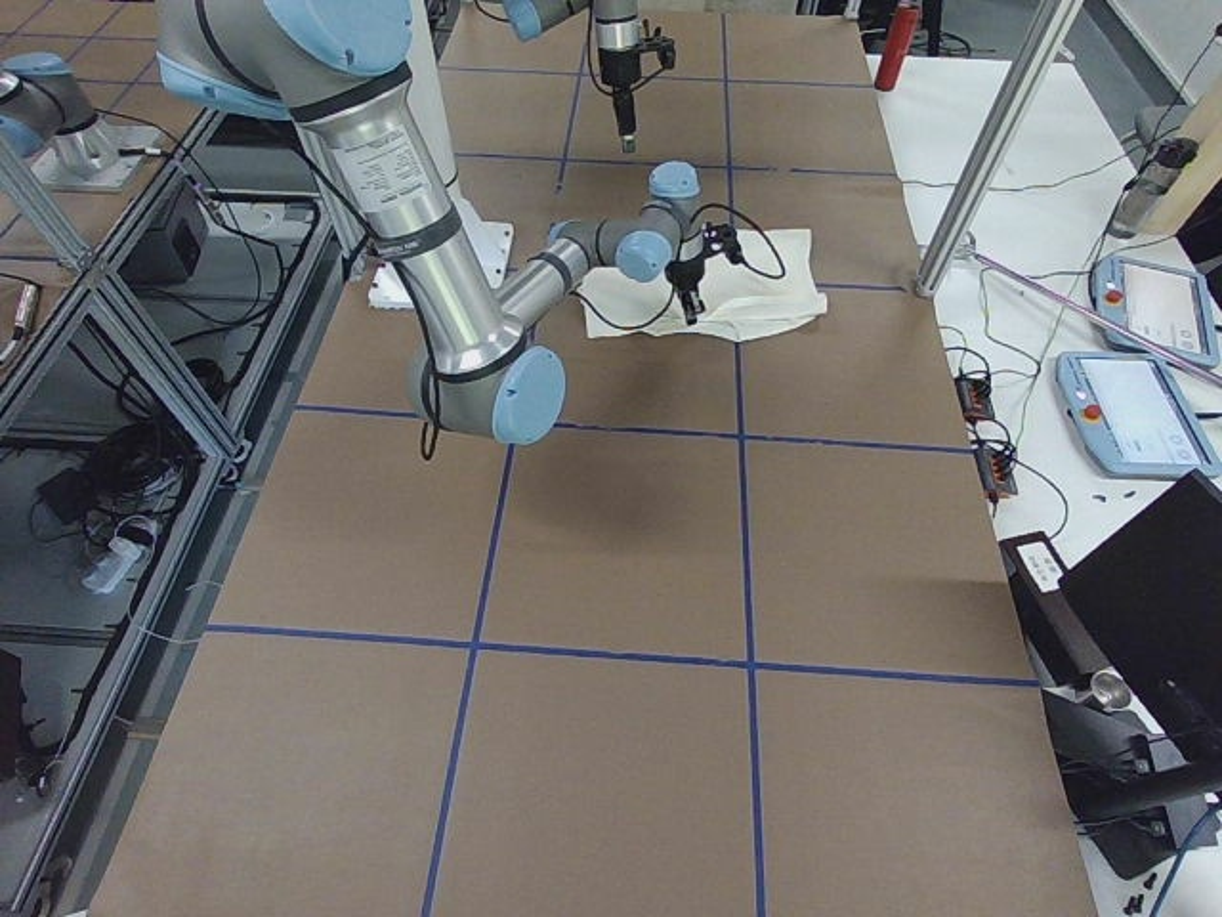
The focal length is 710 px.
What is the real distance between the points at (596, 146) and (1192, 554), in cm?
145.8
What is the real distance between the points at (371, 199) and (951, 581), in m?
0.96
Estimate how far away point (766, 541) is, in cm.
111.8
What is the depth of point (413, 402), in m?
0.87
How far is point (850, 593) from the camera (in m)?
1.07
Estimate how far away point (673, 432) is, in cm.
124.1
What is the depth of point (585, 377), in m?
1.31
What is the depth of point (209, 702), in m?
0.97
